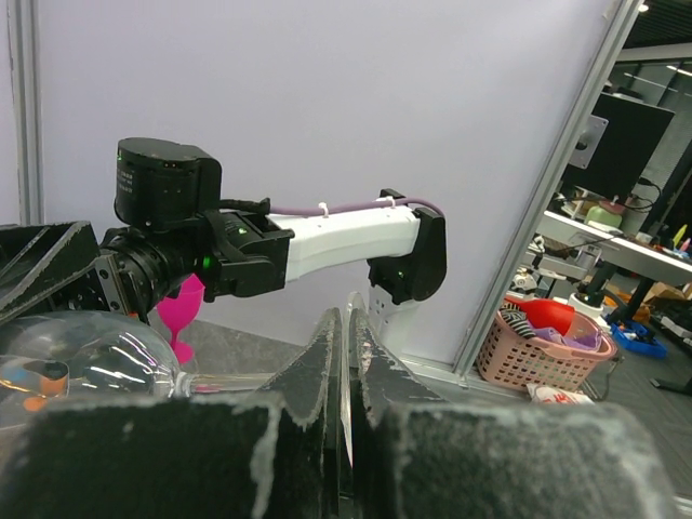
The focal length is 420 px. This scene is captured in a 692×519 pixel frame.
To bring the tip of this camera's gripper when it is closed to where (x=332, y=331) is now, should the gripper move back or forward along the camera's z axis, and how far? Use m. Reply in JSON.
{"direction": "back", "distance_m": 0.034}

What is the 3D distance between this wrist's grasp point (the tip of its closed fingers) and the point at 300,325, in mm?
880

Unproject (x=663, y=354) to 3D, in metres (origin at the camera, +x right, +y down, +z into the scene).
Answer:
(2.484, 0.762, 3.335)

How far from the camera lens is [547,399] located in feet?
3.133

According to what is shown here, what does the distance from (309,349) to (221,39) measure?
2.691ft

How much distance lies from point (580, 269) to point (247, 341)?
0.809 meters

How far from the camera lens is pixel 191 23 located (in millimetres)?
756

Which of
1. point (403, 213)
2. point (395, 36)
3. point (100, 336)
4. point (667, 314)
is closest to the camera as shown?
point (100, 336)

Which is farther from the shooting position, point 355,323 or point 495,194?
point 495,194

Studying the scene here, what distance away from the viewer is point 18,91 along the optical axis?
0.790 m

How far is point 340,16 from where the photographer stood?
74.4 cm

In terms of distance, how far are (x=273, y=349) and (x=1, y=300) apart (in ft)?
2.556

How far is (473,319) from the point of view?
3.219 feet

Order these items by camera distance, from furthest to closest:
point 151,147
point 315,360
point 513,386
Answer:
point 513,386 > point 151,147 > point 315,360

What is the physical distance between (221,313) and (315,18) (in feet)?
2.142

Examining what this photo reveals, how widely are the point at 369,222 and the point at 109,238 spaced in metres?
0.246

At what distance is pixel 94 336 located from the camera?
17.1 cm

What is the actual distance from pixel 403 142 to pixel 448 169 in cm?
10.5

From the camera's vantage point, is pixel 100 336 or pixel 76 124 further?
pixel 76 124

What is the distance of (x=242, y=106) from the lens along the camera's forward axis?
811 mm

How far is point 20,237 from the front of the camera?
0.706 feet

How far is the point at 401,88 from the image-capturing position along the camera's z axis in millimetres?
788

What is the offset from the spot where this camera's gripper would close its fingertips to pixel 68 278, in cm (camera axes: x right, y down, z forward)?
(-13.2, -1.0, 4.8)

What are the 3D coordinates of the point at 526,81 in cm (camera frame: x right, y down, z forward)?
(32.1, -32.9, 77.6)

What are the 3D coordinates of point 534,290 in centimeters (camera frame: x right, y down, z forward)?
(62.0, 10.7, 143.3)

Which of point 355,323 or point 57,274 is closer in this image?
point 355,323

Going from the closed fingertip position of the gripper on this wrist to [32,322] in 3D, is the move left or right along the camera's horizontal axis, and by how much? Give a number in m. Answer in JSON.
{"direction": "left", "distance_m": 0.129}
